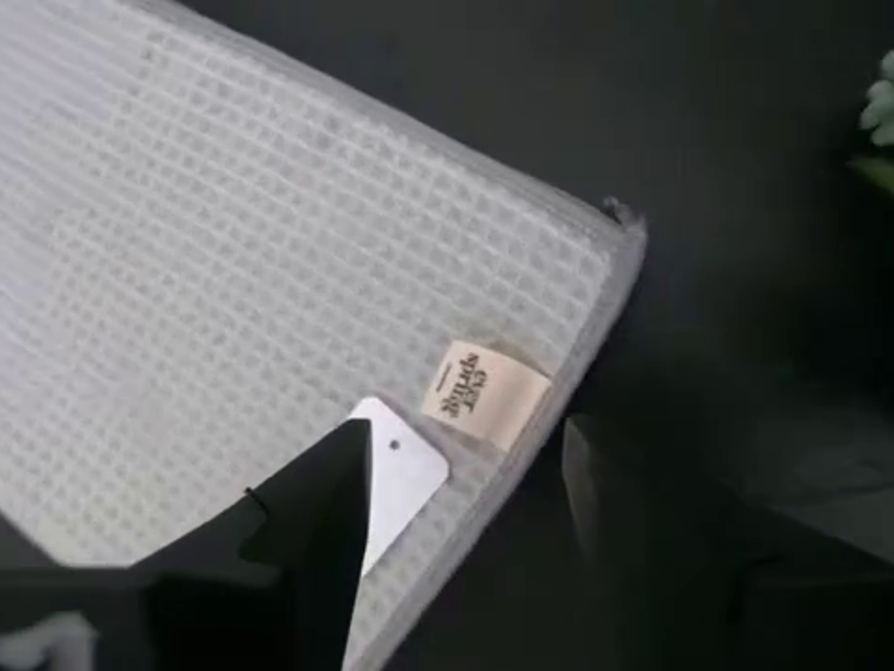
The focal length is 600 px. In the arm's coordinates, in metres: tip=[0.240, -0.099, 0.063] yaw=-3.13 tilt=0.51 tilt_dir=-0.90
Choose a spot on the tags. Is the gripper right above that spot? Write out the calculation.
Tags: at (481, 396)
Going straight down, the gripper lands at: (521, 410)
Gap right in the image ≈ -0.012 m
Gap up in the image ≈ 0.004 m
Image right, in the arm's axes = (cos(yaw), sin(yaw)) = (cos(-3.13), sin(-3.13)) = (-1.000, -0.012)
Image up, in the arm's axes = (-sin(yaw), cos(yaw)) = (0.012, -1.000)
Move = gap right · image right + gap up · image up = -0.012 · (-1.000, -0.012) + 0.004 · (0.012, -1.000) = (0.012, -0.004) m
New position = tip + move = (0.240, -0.099) + (0.012, -0.004) = (0.252, -0.103) m
Distance to move = √(0.012² + (-0.004)²) = 0.013 m
Lined up (within 0.02 m)? 0.013 < 0.02, so yes
